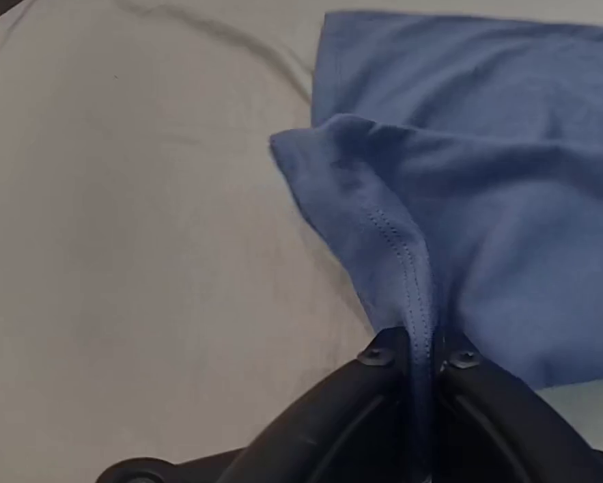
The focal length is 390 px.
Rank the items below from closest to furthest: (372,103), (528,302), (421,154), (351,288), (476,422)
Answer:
(476,422) → (528,302) → (351,288) → (421,154) → (372,103)

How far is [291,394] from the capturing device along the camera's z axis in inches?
5.77

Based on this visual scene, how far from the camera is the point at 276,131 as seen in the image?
23.6 centimetres

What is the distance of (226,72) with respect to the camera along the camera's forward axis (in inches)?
11.45

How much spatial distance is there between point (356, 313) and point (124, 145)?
19.6 cm

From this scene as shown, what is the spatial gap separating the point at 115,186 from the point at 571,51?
14.19 inches

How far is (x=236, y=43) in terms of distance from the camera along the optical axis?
32.2cm

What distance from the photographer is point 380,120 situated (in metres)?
0.219

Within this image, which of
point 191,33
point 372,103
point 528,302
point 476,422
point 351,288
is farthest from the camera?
point 191,33

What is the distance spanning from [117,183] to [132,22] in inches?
11.97

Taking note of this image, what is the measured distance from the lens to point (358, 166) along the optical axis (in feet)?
0.634

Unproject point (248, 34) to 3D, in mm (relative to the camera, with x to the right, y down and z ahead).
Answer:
(-59, -188, 332)

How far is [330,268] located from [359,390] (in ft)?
0.308

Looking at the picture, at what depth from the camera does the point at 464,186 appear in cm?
17.7

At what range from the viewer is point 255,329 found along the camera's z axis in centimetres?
16.4

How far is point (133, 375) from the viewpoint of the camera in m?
0.160

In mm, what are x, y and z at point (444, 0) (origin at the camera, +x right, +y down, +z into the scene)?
(145, -261, 344)

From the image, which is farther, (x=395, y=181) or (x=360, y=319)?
(x=395, y=181)

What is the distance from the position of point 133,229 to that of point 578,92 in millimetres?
297

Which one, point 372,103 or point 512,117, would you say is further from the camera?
point 372,103

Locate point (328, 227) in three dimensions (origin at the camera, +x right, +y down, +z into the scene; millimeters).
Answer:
(12, -6, 178)

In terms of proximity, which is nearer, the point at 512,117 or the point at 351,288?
the point at 351,288
